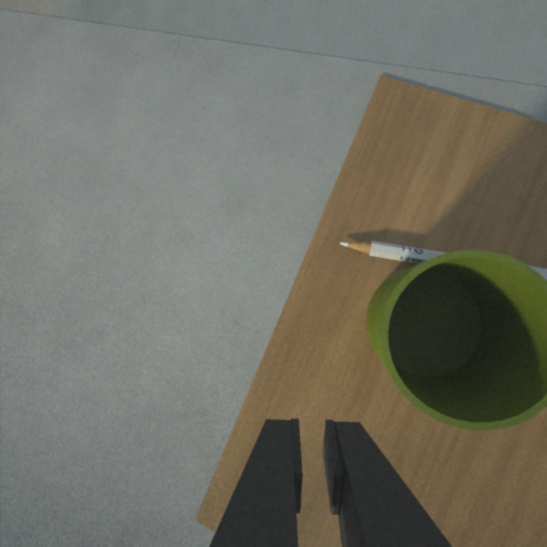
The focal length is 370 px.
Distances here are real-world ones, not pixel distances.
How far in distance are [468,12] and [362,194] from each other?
893 millimetres

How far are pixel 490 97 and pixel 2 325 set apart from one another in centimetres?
38.7

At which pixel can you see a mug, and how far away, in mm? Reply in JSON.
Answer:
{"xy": [465, 338], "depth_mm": 221}

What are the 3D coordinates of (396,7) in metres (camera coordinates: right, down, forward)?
(0.289, -0.629, 0.866)

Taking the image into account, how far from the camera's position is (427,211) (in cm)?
23.4

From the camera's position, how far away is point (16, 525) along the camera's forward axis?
0.902 feet

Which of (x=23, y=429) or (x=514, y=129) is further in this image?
(x=23, y=429)

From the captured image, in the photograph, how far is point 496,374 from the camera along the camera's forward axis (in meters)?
0.18

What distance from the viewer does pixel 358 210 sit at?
0.792 ft

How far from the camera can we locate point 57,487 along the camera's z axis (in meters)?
0.27

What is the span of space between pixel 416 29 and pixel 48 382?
100.4 cm

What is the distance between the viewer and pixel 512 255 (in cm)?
22.3

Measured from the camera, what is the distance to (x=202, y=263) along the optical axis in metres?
0.26

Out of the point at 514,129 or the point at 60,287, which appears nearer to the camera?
the point at 514,129

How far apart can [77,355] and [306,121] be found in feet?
0.78

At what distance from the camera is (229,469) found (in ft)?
0.81

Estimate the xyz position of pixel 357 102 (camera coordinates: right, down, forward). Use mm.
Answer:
(57, -116, 248)

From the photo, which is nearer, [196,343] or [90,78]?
[196,343]
